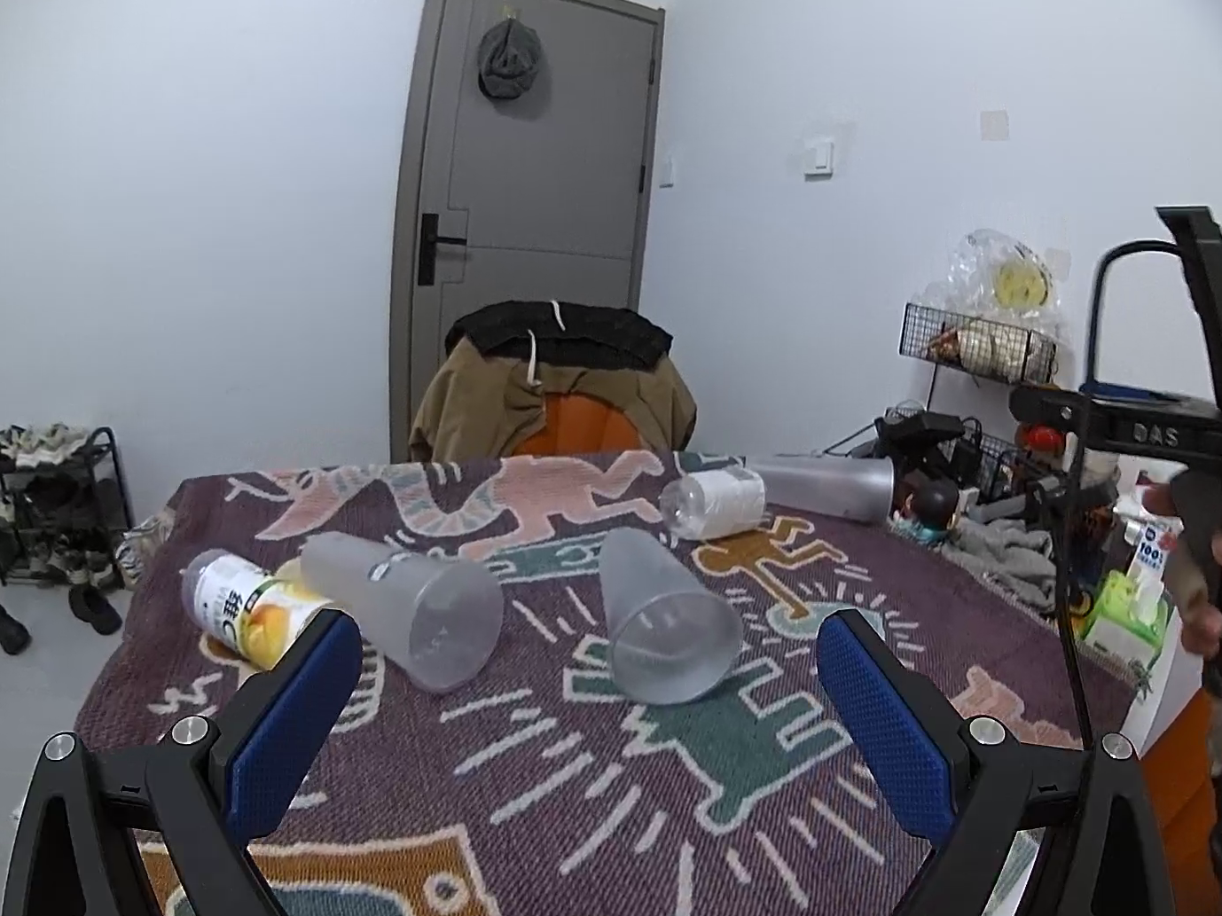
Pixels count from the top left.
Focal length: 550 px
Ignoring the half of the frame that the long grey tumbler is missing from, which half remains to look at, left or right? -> right
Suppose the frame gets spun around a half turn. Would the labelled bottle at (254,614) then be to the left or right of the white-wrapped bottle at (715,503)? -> right
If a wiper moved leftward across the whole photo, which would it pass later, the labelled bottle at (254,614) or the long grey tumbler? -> the labelled bottle
